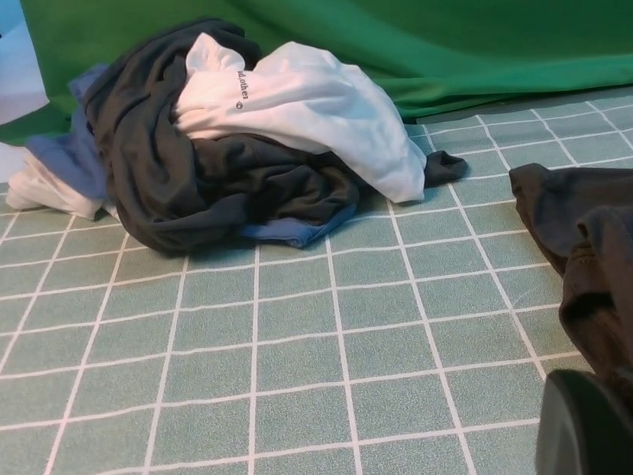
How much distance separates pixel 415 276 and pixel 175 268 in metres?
0.158

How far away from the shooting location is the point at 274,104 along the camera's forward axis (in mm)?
461

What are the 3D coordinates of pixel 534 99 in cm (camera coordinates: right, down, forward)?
(19.6, -12.5, 62.2)

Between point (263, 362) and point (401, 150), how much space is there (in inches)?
8.02

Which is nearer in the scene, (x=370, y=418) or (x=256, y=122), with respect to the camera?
(x=370, y=418)

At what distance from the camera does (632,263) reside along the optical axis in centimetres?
31.9

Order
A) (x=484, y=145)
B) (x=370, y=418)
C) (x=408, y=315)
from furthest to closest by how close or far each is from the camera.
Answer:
(x=484, y=145), (x=408, y=315), (x=370, y=418)

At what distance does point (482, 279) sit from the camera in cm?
40.8

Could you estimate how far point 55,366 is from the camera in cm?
38.6

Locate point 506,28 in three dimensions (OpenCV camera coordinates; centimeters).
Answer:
(17.2, -18.9, 62.6)

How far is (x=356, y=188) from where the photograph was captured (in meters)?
0.474

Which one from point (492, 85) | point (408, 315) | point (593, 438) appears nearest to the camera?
point (593, 438)

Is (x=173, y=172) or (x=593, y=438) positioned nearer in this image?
(x=593, y=438)

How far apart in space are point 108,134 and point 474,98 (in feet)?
1.058

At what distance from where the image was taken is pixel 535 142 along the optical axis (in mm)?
549

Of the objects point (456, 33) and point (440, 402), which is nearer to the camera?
point (440, 402)

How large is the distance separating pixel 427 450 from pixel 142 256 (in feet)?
0.824

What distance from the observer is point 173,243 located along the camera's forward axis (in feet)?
1.479

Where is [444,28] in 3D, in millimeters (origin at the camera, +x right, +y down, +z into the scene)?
(116, -189, 626)

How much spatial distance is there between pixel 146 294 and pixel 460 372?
0.202 metres

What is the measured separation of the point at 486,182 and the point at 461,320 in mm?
159

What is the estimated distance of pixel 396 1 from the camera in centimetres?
61.5

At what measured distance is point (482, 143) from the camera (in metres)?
0.558
